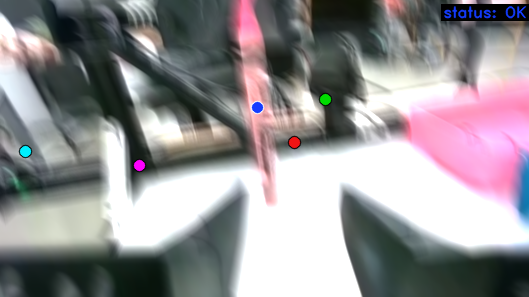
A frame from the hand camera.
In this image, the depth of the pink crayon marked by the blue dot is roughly 102 mm.
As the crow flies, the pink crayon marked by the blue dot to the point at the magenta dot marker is 409 mm.
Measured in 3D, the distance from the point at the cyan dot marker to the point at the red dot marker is 2585 mm.
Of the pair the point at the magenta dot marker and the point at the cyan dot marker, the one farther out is the point at the cyan dot marker.
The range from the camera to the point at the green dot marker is 476 mm.
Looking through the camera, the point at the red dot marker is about 483 mm away.
